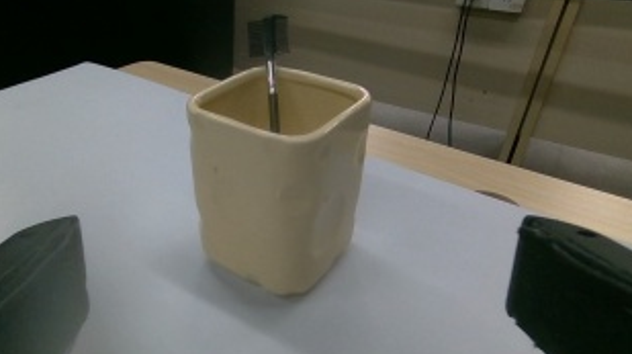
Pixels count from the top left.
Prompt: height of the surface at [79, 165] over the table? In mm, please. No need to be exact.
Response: 0 millimeters.

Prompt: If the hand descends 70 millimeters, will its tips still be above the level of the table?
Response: Yes.

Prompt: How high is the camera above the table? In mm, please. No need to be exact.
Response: 200 millimeters.

